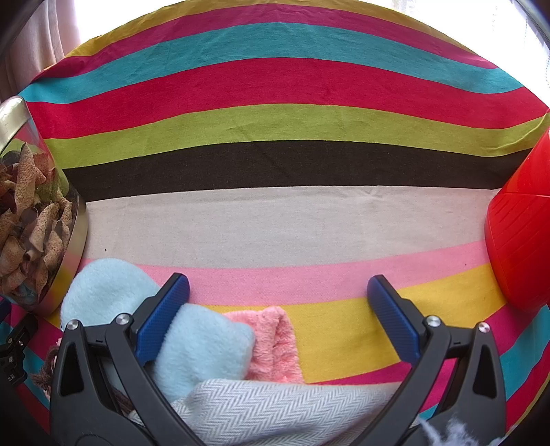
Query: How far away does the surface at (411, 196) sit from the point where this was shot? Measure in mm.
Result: 146 millimetres
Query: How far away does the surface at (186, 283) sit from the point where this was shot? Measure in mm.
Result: 115 millimetres
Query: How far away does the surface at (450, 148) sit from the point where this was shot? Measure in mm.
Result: 170 millimetres
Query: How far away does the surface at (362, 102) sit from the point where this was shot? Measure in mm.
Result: 180 millimetres
